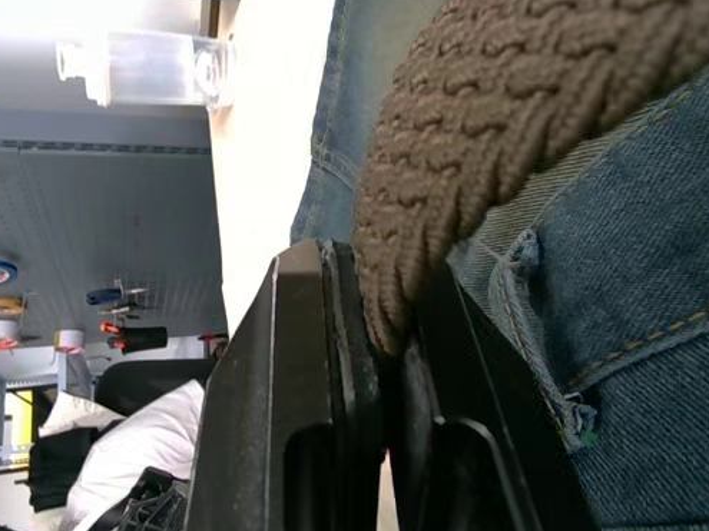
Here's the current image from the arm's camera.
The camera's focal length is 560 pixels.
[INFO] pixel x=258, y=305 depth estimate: 7.1 centimetres
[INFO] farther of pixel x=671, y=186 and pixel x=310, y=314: pixel x=671, y=186
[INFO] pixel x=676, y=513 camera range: 12.4 centimetres
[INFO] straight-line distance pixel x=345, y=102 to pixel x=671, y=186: 23.1 centimetres
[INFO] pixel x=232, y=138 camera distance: 65.9 centimetres
